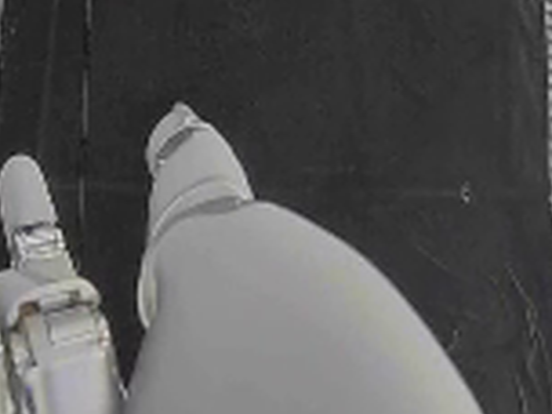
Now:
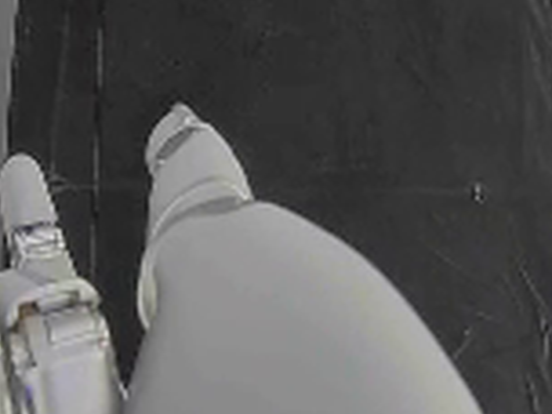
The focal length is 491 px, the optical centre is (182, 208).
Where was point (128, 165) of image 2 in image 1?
[122, 164]
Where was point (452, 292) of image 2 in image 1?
[440, 293]
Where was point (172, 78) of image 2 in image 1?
[163, 77]
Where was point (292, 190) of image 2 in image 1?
[286, 190]
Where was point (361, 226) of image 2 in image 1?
[349, 227]
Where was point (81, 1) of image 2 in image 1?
[69, 2]
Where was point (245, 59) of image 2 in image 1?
[233, 60]
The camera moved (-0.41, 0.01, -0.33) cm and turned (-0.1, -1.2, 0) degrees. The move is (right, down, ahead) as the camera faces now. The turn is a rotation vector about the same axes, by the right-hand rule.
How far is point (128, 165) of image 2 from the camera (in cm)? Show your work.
In image 1: (122, 164)
Lens distortion: too large to triangulate
Depth ~ 99.5 cm
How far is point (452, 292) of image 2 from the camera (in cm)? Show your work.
In image 1: (440, 293)
Lens distortion: too large to triangulate
Depth ~ 101.6 cm
